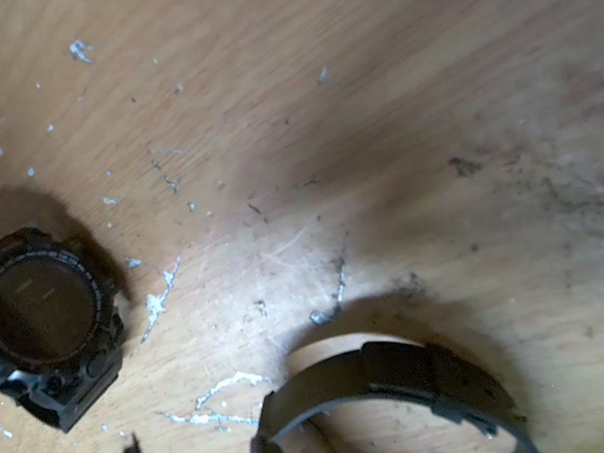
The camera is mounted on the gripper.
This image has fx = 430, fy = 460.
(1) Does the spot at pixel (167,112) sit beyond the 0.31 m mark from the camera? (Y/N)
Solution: N
